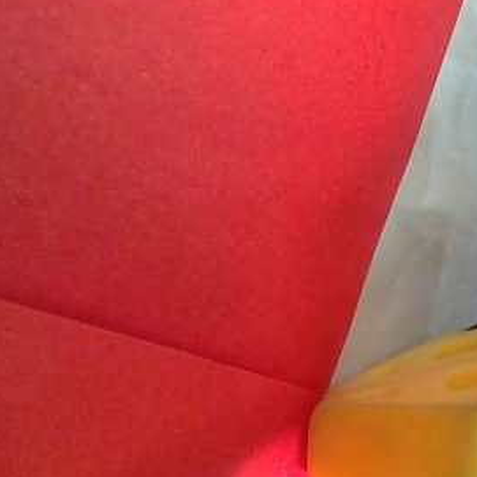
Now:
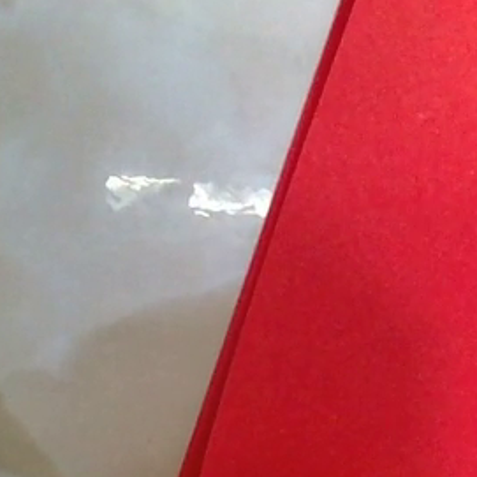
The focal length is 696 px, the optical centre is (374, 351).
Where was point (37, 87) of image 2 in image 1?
out of view
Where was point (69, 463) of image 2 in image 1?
out of view
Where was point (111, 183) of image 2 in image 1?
out of view
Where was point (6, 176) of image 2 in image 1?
out of view
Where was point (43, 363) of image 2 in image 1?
out of view
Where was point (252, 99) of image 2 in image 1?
out of view
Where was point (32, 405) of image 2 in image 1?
out of view
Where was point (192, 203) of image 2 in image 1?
out of view
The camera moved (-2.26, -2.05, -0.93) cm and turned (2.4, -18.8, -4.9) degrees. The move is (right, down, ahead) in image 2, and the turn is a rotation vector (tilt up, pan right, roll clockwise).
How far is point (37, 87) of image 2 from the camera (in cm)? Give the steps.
Match in image 1: out of view, so can't triangulate
Estimated depth: about 5.7 cm
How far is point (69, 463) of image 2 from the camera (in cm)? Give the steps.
Match in image 1: out of view, so can't triangulate
Estimated depth: about 6.7 cm
